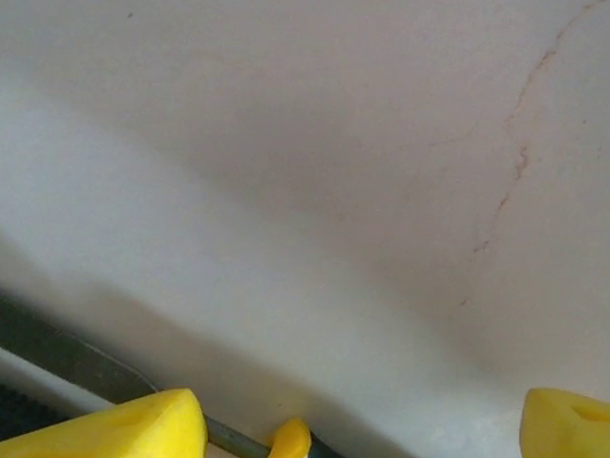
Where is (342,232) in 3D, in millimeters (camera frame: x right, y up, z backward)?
(7, -1, -99)

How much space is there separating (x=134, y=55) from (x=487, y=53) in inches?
2.55

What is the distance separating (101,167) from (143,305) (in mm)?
26

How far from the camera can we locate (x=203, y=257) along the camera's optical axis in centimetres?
9.7

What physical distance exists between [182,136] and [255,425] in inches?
2.25

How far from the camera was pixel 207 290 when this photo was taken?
0.323ft

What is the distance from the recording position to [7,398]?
97 millimetres

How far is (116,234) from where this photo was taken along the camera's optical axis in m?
0.10

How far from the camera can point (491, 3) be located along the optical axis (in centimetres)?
9.5

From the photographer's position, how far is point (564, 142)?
0.10 meters

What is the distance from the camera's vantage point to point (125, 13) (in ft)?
0.30

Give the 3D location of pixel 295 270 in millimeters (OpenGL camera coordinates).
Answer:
(-2, -8, -99)

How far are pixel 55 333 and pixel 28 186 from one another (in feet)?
0.09

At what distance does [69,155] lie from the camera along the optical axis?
93mm

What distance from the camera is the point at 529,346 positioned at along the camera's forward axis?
10.5 centimetres

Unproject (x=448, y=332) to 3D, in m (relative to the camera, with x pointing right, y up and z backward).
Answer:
(0.029, -0.021, -0.103)

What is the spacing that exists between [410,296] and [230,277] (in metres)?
0.04
